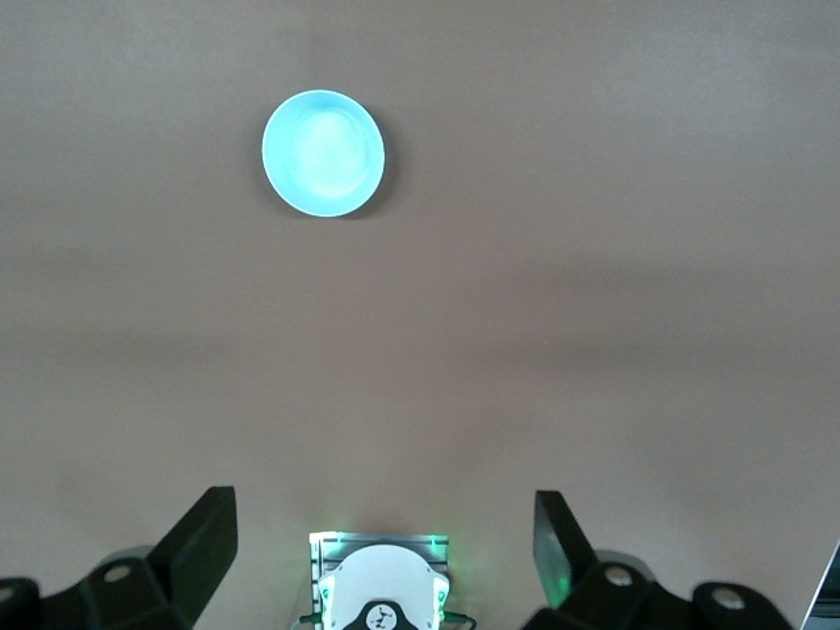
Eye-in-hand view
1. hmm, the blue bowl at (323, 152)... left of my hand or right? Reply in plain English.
I'd say left.
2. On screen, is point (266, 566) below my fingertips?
Yes.
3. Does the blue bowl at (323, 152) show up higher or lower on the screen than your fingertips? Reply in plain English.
In the image, the blue bowl at (323, 152) appears higher than the fingertips.
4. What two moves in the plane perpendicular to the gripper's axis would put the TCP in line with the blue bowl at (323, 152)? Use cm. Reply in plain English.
Go 9.1 cm to the left and 18.9 cm up.
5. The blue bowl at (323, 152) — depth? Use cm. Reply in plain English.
Its depth is about 53.6 cm.
